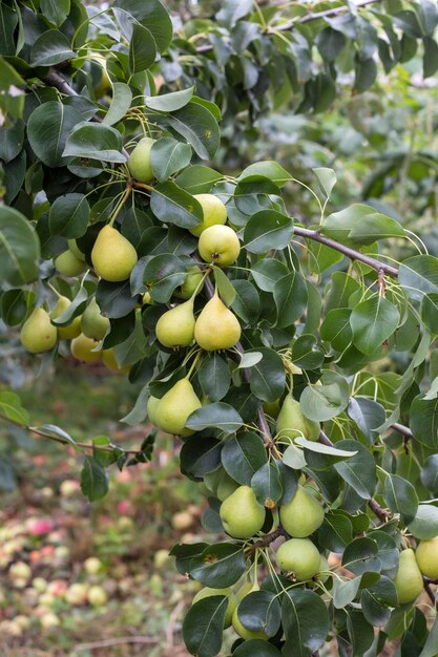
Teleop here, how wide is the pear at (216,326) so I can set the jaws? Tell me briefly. 0.06 m, roughly.
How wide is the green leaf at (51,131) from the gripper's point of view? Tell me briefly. About 0.06 m.
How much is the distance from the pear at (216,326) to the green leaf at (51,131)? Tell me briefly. Just about 0.35 m.
